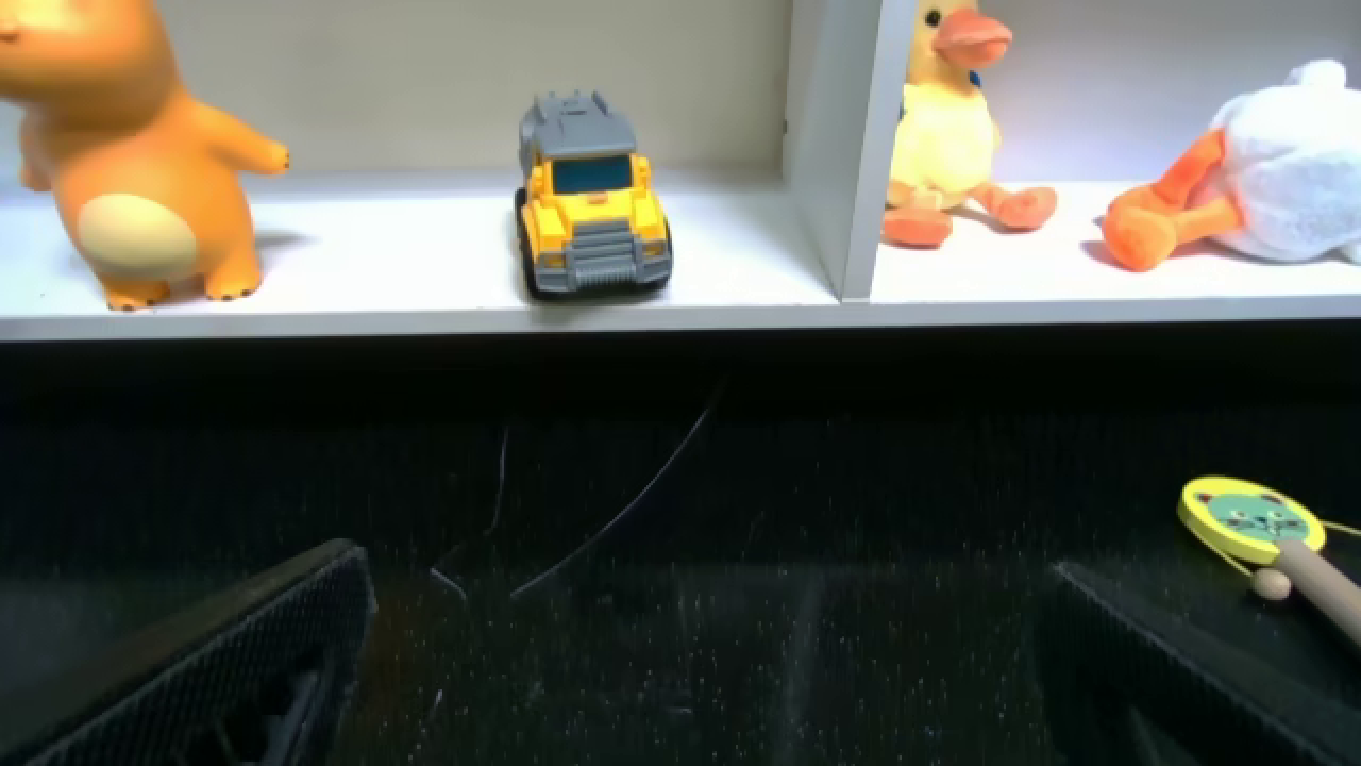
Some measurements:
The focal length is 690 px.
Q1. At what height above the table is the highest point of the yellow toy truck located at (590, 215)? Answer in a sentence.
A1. The top of the yellow toy truck located at (590, 215) is 6.4 in above the table.

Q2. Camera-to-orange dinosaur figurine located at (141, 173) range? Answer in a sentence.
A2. Measured from the camera, the orange dinosaur figurine located at (141, 173) is 10.6 in away.

